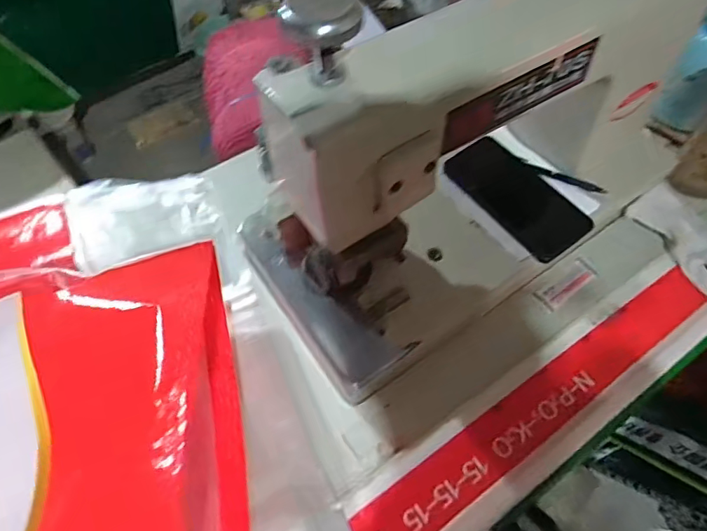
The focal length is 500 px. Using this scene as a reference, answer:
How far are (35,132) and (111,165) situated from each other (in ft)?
0.907

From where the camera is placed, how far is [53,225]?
0.636 m

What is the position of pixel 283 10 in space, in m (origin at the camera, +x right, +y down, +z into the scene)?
(-0.043, -0.156, 0.291)

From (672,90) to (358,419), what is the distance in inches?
23.79

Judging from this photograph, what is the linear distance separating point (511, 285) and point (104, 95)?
178.4 cm

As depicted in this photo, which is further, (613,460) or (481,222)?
(613,460)

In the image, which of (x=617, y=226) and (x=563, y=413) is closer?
(x=563, y=413)

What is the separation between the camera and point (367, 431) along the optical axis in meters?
0.499

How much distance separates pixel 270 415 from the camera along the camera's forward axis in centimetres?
50.4

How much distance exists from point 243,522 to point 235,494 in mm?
22

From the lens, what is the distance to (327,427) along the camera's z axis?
1.652ft

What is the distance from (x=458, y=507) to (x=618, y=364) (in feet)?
0.726

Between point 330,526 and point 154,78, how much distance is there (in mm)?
1785

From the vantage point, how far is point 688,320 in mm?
546

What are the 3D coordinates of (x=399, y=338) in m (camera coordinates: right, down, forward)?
(0.048, 0.076, 0.535)

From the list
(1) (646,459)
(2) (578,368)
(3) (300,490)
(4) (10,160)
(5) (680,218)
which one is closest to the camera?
(3) (300,490)

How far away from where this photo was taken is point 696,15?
1.747ft

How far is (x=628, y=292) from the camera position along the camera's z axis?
22.25 inches

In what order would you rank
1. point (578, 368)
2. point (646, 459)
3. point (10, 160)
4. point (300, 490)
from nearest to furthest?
point (300, 490), point (578, 368), point (646, 459), point (10, 160)

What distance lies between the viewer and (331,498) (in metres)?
0.467

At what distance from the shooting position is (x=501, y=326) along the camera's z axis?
23.34 inches

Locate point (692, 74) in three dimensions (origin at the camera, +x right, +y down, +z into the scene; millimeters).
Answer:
(427, -242, 624)

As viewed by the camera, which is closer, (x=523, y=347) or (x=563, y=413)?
(x=563, y=413)
